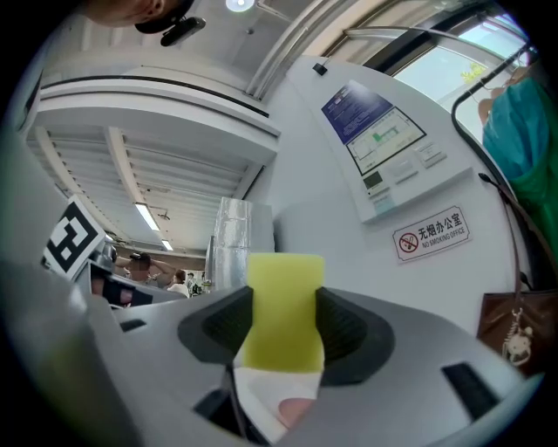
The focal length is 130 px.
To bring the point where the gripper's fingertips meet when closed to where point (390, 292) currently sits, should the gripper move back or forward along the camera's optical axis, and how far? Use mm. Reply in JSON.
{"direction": "forward", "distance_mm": 242}

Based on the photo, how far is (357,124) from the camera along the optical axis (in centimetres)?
50.4

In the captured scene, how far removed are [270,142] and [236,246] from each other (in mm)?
1185

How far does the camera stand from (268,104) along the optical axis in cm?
232.5

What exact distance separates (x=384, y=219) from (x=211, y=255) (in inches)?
47.20

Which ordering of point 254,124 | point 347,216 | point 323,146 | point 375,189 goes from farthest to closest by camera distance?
point 254,124, point 323,146, point 347,216, point 375,189

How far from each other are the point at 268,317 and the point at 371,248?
1.617 feet

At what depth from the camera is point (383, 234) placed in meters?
0.418

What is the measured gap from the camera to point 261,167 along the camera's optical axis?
156.9 cm

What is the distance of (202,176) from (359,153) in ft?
6.848

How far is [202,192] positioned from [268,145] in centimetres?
157.1

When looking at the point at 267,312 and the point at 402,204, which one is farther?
the point at 402,204

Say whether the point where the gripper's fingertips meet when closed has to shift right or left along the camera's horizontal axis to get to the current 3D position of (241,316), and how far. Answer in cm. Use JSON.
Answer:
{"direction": "left", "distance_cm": 2.4}

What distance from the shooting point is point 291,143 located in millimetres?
1100

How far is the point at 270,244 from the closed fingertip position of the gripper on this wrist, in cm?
75.0

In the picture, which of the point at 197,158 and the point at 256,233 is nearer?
the point at 256,233

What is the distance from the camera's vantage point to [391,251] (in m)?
0.383

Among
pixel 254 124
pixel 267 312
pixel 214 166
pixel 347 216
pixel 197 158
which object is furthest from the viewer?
pixel 214 166

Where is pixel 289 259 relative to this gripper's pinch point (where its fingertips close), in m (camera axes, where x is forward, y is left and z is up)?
(-0.002, -0.011, 0.024)

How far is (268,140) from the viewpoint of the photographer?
1307mm

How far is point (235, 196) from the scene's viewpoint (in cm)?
225.2

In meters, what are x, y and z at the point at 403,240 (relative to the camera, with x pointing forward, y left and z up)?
(0.354, -0.404, -0.057)

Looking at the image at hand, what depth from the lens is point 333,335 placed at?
2.85 inches

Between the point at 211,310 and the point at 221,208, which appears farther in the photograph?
the point at 221,208

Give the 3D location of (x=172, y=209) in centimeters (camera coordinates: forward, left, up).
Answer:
(237.6, 245.4, 31.8)

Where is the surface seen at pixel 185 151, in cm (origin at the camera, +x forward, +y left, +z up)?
(131.7, 125.1, 91.4)

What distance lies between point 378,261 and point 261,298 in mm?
488
